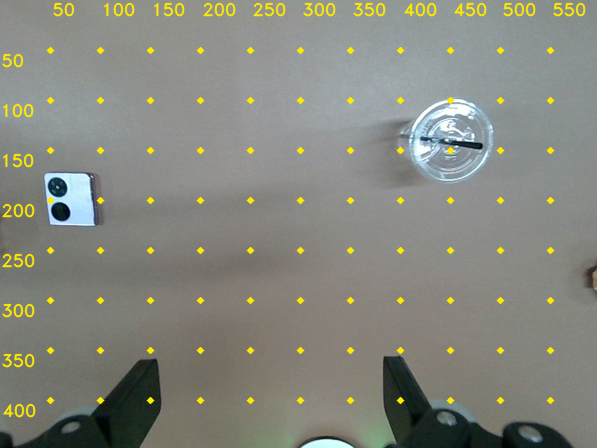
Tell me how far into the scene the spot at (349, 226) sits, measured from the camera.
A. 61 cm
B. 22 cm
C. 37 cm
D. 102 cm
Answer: A.
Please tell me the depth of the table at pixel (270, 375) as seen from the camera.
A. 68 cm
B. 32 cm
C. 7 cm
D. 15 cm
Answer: A.
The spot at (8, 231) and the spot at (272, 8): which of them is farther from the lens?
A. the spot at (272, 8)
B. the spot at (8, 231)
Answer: B.
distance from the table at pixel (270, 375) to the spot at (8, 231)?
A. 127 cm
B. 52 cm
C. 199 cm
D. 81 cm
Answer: B.
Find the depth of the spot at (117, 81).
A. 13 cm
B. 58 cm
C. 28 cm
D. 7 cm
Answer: B.
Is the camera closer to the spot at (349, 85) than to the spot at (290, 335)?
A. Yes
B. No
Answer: A.
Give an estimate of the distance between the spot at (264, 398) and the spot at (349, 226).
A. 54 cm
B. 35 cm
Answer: B.
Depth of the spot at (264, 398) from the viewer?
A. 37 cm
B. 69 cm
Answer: B.
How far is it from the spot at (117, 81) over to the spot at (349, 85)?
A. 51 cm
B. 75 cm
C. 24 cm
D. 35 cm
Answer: D.
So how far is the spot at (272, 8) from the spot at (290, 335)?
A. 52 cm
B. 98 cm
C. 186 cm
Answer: A.
